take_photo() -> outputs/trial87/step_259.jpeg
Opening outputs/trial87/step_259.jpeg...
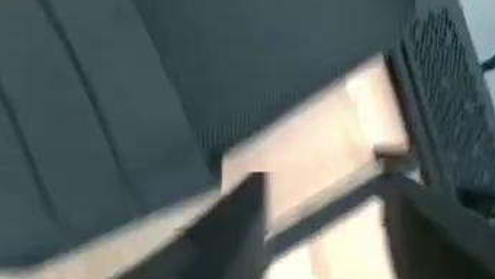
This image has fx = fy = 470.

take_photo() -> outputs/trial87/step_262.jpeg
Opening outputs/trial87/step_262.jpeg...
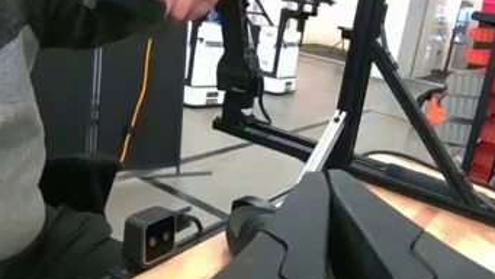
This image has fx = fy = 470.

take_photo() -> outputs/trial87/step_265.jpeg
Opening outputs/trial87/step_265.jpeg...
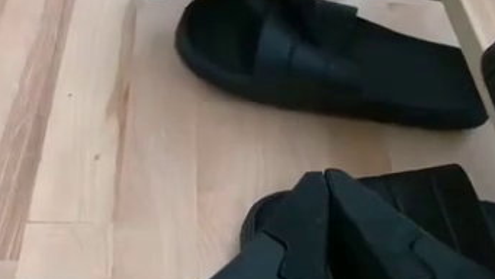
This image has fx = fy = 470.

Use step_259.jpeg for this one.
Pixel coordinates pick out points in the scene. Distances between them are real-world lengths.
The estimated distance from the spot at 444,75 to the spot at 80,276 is 35.8 cm.
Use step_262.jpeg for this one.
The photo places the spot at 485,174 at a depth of 236.0 cm.
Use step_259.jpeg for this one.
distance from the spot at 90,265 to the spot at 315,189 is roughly 18.3 cm
